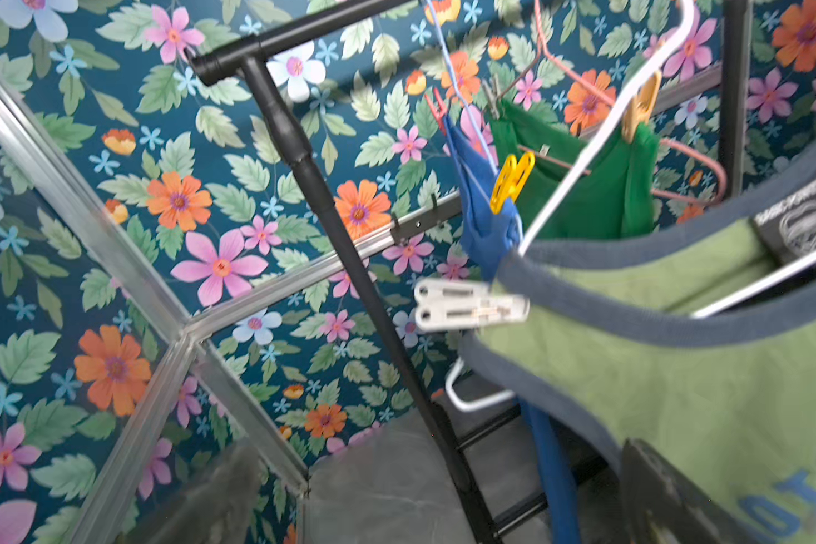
### In the eye-in-hand camera, how far vertically is the tan clothespin near (631, 126) from the gripper's approach line?
[A] up by 1.2 inches
[B] down by 1.2 inches
[A]

### Along the approach direction, how far is the tan clothespin near (631, 126) past the fingertips?
[A] 22.8 inches
[B] 10.8 inches
[B]

### Please report the left/right offset of the tan clothespin near (631, 126) from the gripper.
[A] right by 6.5 inches
[B] left by 6.5 inches
[A]

